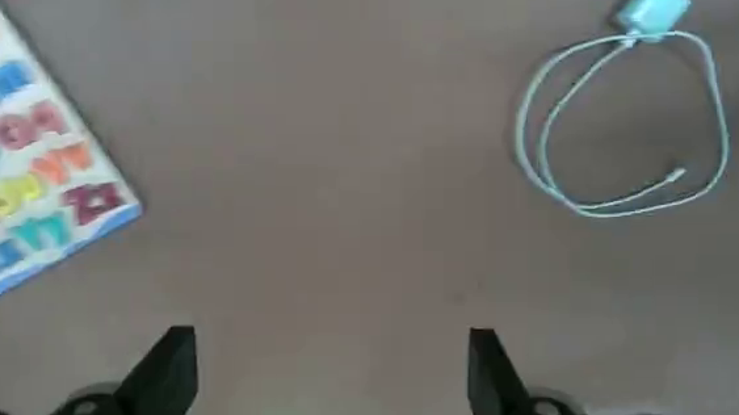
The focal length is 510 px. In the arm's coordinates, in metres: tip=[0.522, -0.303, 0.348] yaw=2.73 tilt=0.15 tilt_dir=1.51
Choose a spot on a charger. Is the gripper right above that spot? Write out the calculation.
Charger: pixel (653, 9)
Spot straight below the gripper: (340, 131)
Error right in the picture ~ 0.277 m
Error up in the picture ~ 0.111 m
Picture right, in the arm's axes = (cos(yaw), sin(yaw)) = (cos(2.73), sin(2.73)) = (-0.916, 0.400)
Picture up, in the arm's axes = (-sin(yaw), cos(yaw)) = (-0.400, -0.916)
Move = error right * picture right + error up * picture up = 0.277 * (-0.916, 0.400) + 0.111 * (-0.400, -0.916) = (-0.298, 0.009) m
New position = tip + move = (0.522, -0.303) + (-0.298, 0.009) = (0.224, -0.294) m
Distance to move = sqrt((-0.298)**2 + 0.009**2) = 0.298 m
Lined up (within 0.02 m)? 0.298 >= 0.02, so no
